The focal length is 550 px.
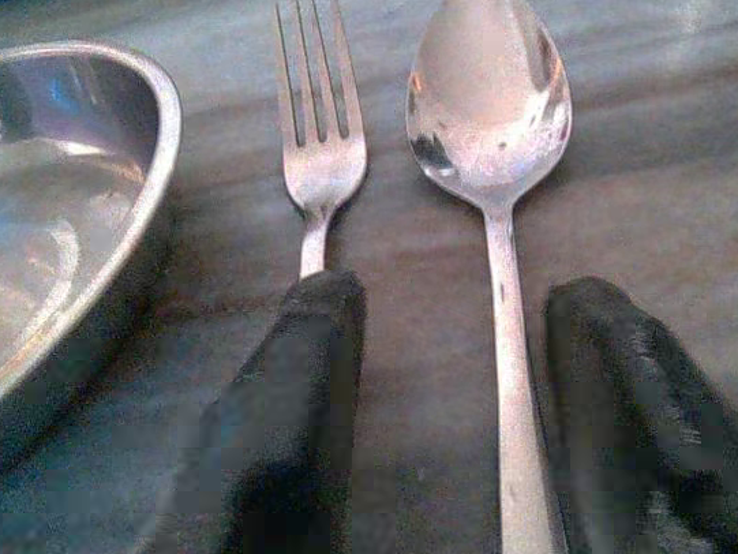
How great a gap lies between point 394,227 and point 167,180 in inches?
2.00

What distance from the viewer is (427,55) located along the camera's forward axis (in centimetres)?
15.0

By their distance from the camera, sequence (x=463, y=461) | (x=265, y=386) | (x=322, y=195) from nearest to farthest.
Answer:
(x=265, y=386), (x=463, y=461), (x=322, y=195)

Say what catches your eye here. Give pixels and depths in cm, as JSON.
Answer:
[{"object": "fork", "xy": [317, 150], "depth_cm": 15.0}, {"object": "spoon", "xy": [494, 150], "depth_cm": 14.0}]

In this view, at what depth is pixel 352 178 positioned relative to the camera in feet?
0.47

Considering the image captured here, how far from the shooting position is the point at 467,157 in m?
0.14

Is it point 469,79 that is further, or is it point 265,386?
point 469,79

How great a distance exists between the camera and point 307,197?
140 millimetres

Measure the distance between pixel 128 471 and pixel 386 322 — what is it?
57 mm

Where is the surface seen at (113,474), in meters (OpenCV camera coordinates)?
(-0.049, 0.038, 0.109)

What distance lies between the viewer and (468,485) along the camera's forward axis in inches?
3.60

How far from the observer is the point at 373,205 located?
0.14 m

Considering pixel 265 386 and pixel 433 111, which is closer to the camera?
pixel 265 386

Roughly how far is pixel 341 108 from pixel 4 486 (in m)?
0.12

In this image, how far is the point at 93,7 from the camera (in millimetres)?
273

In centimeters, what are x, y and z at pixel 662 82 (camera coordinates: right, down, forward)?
(7.8, -5.1, 14.1)

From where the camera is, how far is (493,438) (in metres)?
0.10

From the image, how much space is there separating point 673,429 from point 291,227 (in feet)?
0.33
